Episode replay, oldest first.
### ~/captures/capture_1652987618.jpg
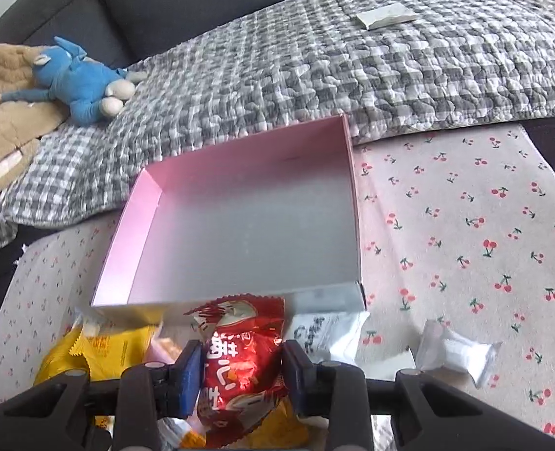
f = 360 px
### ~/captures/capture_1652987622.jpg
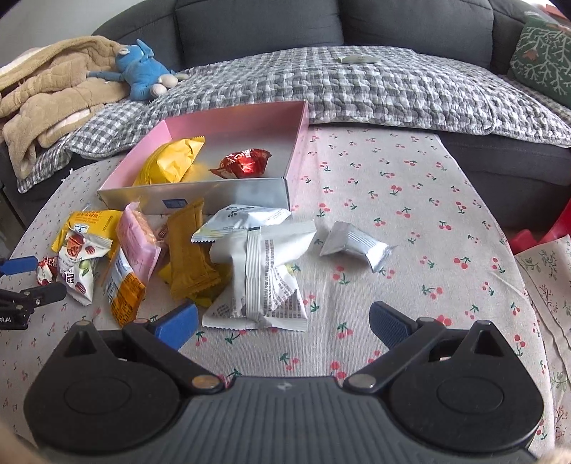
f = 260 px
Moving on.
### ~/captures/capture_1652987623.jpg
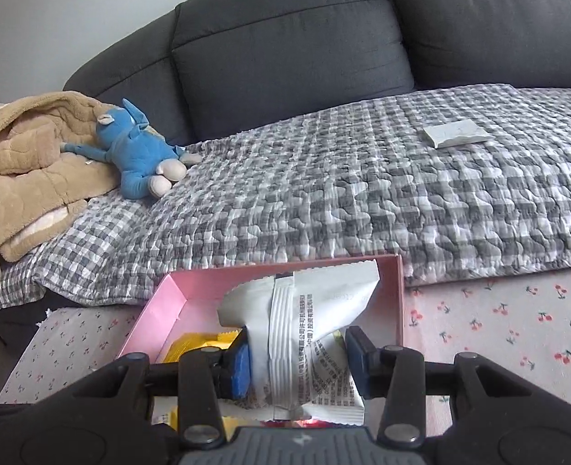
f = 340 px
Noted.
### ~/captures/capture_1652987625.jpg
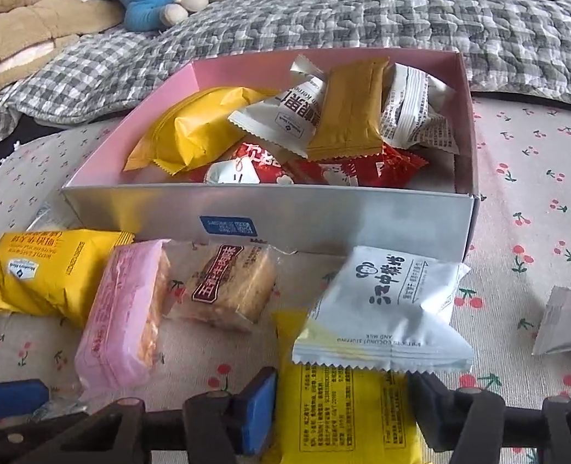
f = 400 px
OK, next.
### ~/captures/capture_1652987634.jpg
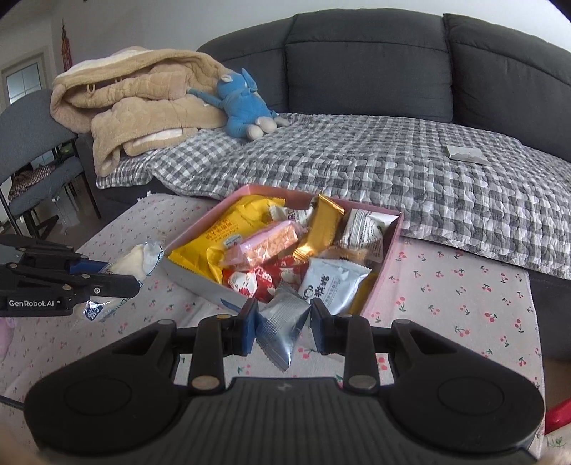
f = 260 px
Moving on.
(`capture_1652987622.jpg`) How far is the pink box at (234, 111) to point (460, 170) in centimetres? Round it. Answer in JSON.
{"estimate_cm": 34}

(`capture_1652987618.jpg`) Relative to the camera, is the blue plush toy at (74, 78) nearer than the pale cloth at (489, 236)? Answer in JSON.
{"estimate": false}

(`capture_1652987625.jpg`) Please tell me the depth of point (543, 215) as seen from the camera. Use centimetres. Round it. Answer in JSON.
{"estimate_cm": 20}

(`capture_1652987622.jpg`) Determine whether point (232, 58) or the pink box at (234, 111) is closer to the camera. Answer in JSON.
{"estimate": "pink box at (234, 111)"}

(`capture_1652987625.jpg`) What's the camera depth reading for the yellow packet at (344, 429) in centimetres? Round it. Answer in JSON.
{"estimate_cm": 11}

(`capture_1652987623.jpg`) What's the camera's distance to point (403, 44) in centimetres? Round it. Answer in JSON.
{"estimate_cm": 69}

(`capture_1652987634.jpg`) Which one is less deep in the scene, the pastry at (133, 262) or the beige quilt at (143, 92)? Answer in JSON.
{"estimate": "pastry"}

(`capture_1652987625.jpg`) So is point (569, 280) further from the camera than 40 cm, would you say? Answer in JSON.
{"estimate": false}

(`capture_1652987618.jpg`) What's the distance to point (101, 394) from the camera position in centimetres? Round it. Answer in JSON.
{"estimate_cm": 8}

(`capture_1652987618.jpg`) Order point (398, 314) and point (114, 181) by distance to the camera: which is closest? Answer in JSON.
{"estimate": "point (398, 314)"}

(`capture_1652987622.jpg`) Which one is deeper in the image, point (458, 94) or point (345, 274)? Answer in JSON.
{"estimate": "point (458, 94)"}

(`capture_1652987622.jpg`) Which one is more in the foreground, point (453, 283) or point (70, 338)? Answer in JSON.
{"estimate": "point (70, 338)"}

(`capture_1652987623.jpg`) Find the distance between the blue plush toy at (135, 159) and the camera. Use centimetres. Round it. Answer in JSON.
{"estimate_cm": 68}

